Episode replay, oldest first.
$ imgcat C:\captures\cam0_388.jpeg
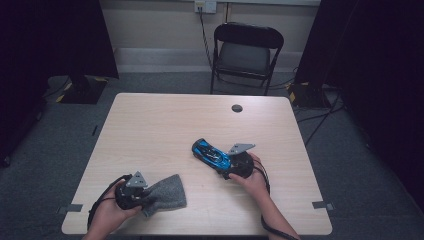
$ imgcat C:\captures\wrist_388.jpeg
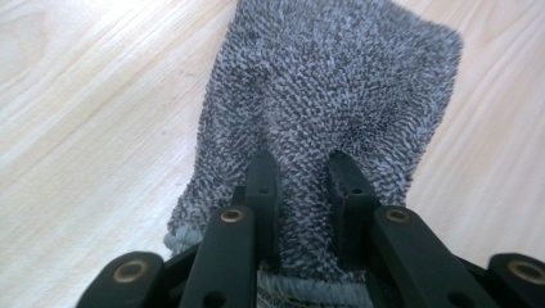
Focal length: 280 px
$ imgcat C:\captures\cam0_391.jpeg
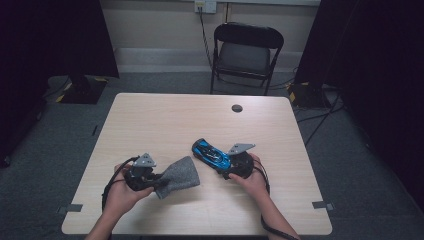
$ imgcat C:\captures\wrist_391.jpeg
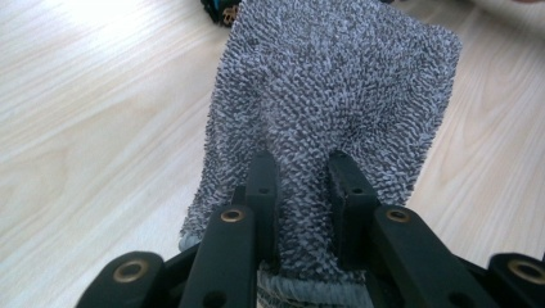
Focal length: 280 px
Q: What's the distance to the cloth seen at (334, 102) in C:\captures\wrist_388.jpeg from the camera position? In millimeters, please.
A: 101 mm.
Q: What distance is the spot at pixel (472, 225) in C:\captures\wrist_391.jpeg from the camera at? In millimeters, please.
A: 176 mm.
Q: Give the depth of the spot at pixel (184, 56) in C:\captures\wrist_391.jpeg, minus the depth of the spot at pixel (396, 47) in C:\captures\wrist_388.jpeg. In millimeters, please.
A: 79 mm.
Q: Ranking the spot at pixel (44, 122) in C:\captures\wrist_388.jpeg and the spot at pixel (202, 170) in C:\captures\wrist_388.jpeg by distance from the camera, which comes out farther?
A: The spot at pixel (44, 122) in C:\captures\wrist_388.jpeg.
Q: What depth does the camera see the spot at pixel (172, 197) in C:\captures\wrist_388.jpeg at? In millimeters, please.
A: 118 mm.
